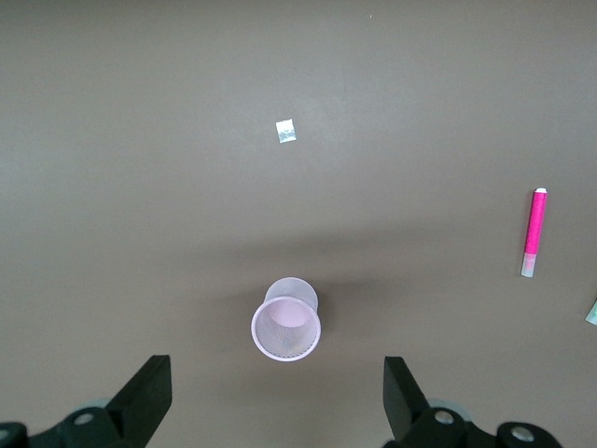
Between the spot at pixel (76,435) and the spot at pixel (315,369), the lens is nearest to the spot at pixel (76,435).
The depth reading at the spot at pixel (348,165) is 524 mm.
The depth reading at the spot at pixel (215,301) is 567 mm.
